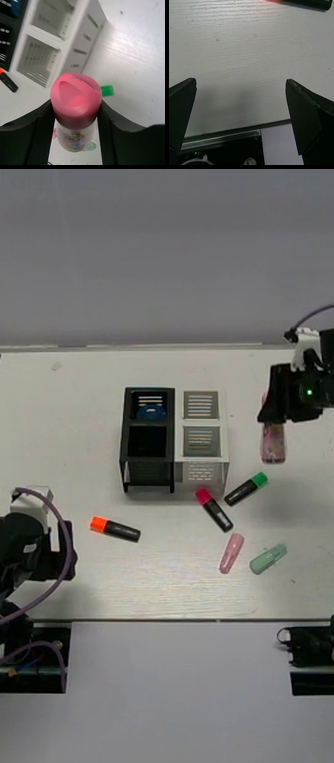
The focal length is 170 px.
**Checking alignment with the metal strip at [228, 133]: does the arm go left or right? Reply in plain English.**
Looks like left.

